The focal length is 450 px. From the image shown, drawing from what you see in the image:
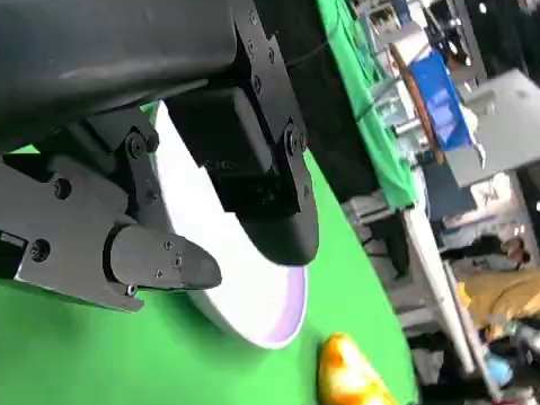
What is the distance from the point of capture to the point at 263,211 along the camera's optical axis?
0.143 meters

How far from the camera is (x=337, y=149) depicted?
40.57 inches

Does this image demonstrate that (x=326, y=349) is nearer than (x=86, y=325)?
No

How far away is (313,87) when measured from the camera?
952 millimetres

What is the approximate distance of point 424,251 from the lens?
1.234 m

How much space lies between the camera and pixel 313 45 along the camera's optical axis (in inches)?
35.56

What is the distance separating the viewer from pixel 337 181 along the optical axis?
1.075 m

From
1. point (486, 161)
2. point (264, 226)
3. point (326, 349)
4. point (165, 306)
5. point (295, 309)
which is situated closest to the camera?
point (264, 226)

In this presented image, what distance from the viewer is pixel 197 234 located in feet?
0.938

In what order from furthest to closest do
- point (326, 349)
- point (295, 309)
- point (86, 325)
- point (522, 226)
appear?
point (522, 226) → point (326, 349) → point (295, 309) → point (86, 325)

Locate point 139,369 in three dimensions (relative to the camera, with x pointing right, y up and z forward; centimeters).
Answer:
(-6.0, -7.7, 20.3)

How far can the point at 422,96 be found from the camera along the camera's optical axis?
1083 mm

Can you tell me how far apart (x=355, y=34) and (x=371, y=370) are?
2.916 feet

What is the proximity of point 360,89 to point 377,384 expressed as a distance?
26.80 inches

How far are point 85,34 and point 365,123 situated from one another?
96.9 cm

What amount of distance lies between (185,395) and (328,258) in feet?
1.150

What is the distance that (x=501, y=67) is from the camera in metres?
5.862

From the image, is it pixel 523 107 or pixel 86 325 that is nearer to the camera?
pixel 86 325

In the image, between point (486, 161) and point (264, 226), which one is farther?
point (486, 161)

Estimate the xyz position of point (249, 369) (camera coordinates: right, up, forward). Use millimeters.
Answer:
(-14, -110, 294)

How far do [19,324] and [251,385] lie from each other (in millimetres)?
172

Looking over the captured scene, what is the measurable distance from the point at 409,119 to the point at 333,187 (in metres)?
0.241

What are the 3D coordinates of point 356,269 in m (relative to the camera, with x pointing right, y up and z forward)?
(0.129, -0.100, 0.679)
